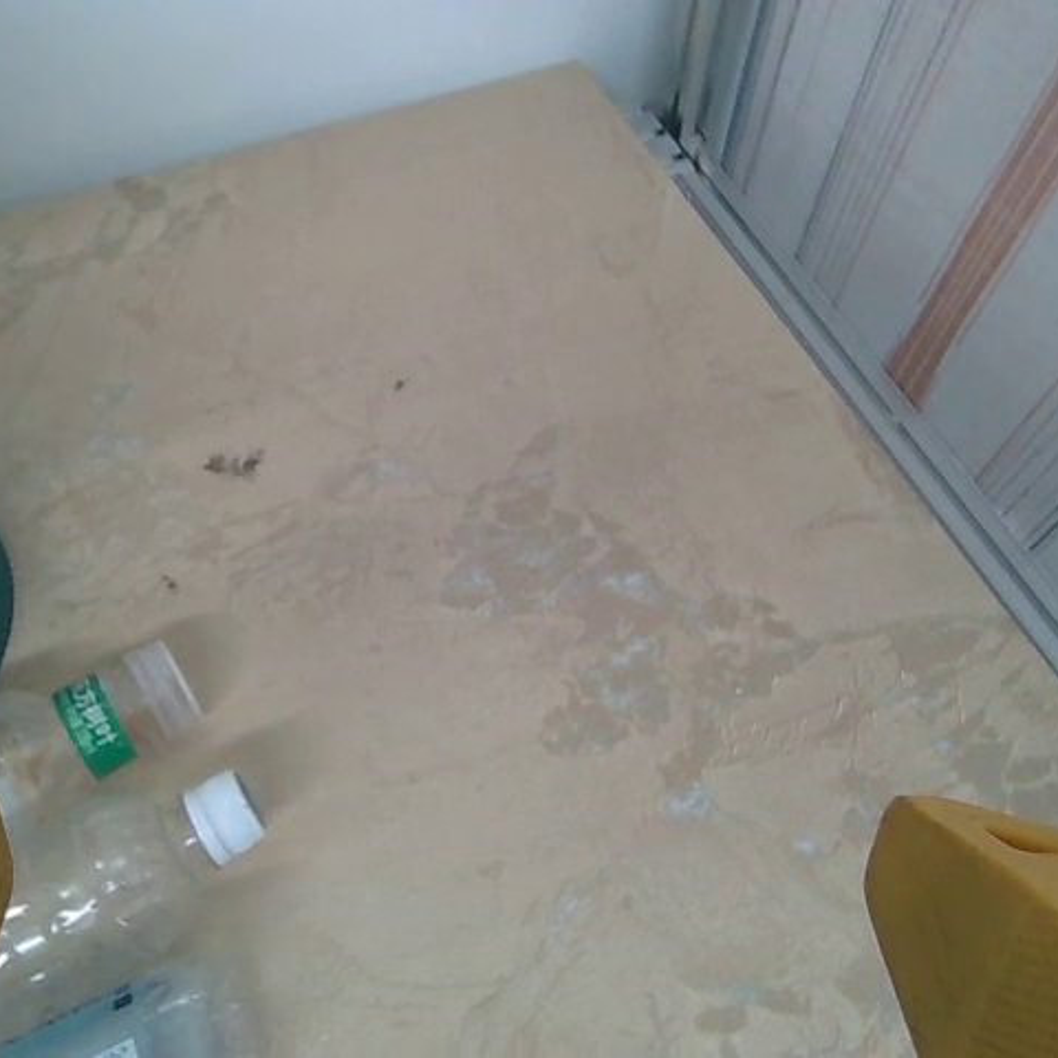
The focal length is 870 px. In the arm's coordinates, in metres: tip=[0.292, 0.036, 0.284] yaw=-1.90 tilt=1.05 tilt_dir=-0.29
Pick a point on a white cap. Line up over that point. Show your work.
White cap: pixel (219, 805)
Going straight down, the gripper lands at: (491, 1014)
Offset right in the picture ≈ -0.097 m
Offset up in the picture ≈ 0.065 m
Picture right, in the arm's axes = (cos(yaw), sin(yaw)) = (cos(-1.90), sin(-1.90)) = (-0.323, -0.946)
Picture up, in the arm's axes = (-sin(yaw), cos(yaw)) = (0.946, -0.323)
Move = offset right × picture right + offset up × picture up = -0.097 × (-0.323, -0.946) + 0.065 × (0.946, -0.323) = (0.093, 0.071) m
Target = tip + move = (0.292, 0.036) + (0.093, 0.071) = (0.385, 0.107) m
Distance to move = √(0.093² + 0.071²) = 0.117 m
Lined up to begin with (within 0.02 m)? 0.117 ≥ 0.02, so no
